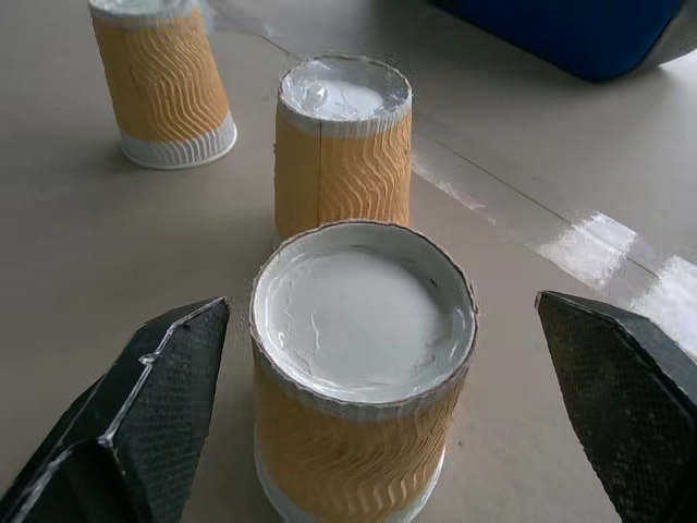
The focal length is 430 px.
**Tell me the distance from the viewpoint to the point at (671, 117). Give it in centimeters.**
32.3 centimetres

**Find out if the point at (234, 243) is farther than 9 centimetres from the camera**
Yes

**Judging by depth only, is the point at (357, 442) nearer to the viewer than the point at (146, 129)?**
Yes

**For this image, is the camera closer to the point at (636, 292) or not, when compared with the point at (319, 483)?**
No

